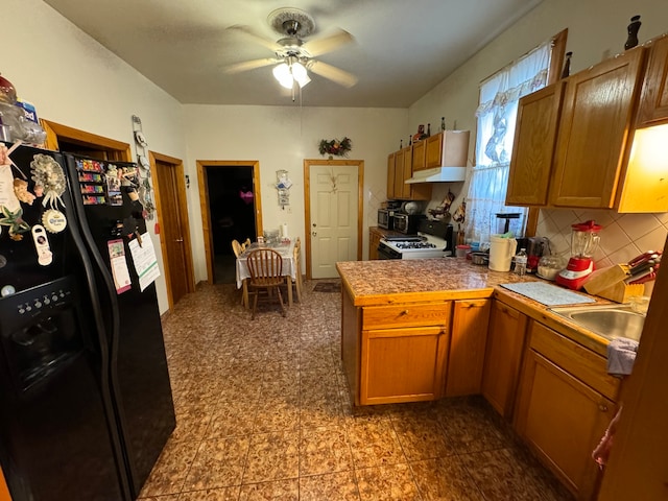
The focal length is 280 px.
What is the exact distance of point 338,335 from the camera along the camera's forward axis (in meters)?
2.95

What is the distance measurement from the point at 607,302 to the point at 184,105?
508 centimetres

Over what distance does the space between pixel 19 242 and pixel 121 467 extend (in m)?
1.09

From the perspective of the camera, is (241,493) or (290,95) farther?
(290,95)

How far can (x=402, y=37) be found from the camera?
2.33 metres

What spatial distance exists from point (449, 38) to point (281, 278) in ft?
9.47

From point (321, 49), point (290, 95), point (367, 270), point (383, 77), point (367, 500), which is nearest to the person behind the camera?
point (367, 500)

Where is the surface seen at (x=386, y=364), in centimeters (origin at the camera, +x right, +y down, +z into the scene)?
(33, 72, 176)

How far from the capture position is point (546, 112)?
166cm

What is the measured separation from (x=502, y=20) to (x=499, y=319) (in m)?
2.25

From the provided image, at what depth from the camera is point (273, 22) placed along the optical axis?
6.81 ft

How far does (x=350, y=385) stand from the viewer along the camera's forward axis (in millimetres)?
2125

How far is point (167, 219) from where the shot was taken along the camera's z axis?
3648 mm

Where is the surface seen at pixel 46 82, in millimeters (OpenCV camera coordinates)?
(-1880, -1095, 1838)

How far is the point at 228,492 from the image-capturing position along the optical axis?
1432 mm

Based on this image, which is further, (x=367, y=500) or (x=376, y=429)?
(x=376, y=429)

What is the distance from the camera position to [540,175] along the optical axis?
172 cm

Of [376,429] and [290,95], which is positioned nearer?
[376,429]

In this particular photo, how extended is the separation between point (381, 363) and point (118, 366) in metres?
1.37

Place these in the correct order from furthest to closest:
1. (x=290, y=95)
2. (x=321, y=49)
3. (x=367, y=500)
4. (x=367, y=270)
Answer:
(x=290, y=95)
(x=321, y=49)
(x=367, y=270)
(x=367, y=500)

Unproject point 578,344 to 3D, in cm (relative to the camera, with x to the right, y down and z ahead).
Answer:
(108, 42, 124)

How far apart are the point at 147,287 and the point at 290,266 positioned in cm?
197

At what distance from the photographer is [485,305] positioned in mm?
1757
